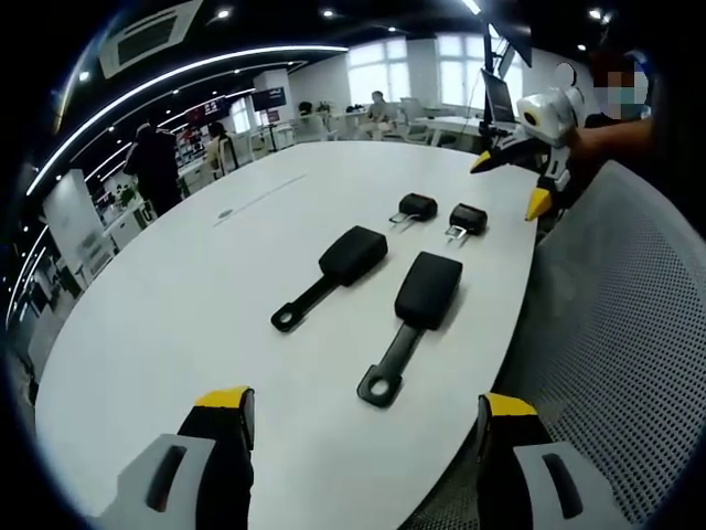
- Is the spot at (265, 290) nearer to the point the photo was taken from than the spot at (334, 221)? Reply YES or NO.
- YES
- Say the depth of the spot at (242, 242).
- 363 millimetres, roughly.
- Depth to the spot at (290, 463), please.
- The spot at (290, 463) sits about 137 millimetres away.
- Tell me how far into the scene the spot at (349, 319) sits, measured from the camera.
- Looks like 232 millimetres.
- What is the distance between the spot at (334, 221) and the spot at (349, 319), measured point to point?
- approx 195 millimetres
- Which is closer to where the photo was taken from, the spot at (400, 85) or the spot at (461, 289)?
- The spot at (461, 289) is in front.
